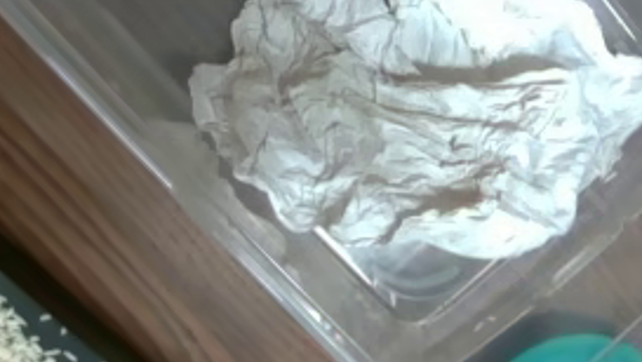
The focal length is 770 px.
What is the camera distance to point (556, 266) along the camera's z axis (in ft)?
1.136

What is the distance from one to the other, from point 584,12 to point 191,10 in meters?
0.163

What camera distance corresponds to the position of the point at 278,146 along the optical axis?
283 mm

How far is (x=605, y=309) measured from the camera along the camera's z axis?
1.160ft

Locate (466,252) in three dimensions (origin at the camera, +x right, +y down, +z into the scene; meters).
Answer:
(0.057, 0.028, 0.305)

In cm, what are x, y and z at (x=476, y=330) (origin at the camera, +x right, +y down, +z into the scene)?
(6.9, 6.6, 34.7)

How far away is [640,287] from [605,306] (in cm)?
1.9

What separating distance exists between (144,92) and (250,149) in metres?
0.057

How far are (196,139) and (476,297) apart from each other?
0.143m

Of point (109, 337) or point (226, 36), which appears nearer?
point (226, 36)

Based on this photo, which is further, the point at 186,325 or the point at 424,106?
the point at 186,325

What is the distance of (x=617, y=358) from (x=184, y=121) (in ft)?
0.598

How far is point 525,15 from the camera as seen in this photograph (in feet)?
1.015

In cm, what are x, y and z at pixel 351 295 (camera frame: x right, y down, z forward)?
(1.3, 4.8, 33.6)

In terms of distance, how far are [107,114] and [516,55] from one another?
173 mm

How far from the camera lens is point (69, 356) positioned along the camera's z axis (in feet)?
1.073

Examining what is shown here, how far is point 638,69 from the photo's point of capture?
0.323 m

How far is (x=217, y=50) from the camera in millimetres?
308

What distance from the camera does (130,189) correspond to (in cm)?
31.9

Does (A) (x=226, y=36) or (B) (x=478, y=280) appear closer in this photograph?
(A) (x=226, y=36)

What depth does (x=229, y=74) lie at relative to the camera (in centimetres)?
29.4
